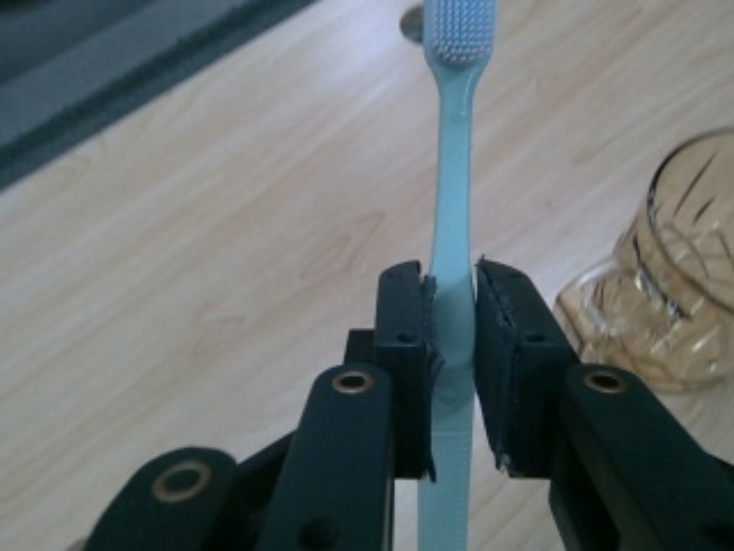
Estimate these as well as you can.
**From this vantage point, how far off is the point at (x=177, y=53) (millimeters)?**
Approximately 1351 millimeters.

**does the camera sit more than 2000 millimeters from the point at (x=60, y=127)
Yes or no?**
no

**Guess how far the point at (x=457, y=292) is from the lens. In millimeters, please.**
The point at (x=457, y=292) sits about 105 millimeters away.

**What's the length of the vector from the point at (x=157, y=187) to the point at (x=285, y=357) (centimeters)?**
Just about 15.3 centimeters.

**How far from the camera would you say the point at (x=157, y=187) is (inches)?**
About 13.1 inches.

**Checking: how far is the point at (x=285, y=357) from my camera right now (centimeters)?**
Roughly 26.4 centimeters.

